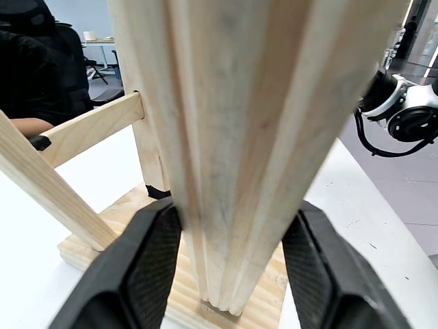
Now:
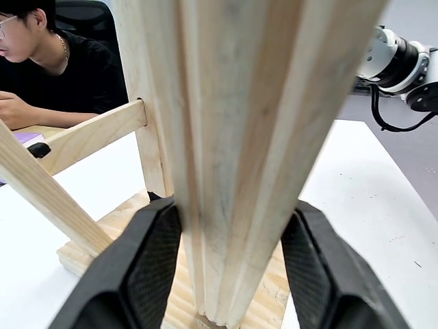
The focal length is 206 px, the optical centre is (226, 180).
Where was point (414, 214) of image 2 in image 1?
[366, 196]
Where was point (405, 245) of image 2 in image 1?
[360, 228]
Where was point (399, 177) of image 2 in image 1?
[351, 162]
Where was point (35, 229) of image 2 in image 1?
out of view
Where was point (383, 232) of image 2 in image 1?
[340, 218]
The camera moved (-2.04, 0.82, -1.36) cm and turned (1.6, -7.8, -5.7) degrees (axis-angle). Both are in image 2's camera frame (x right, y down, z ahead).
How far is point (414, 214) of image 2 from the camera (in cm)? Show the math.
In image 1: (366, 196)
Lens distortion: small
Without the rotation = (366, 196) rotated by (-1.6, 7.8, 5.7) degrees = (409, 221)
Parallax in y = 221 - 214 = 7 px, too small to triangulate
Estimated depth ≈ 31.6 cm
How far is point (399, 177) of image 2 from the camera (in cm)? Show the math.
In image 1: (351, 162)
Lens distortion: small
Without the rotation = (351, 162) rotated by (-1.6, 7.8, 5.7) degrees = (394, 181)
Parallax in x = 394 - 399 = -5 px, too small to triangulate
Estimated depth ≈ 40.1 cm
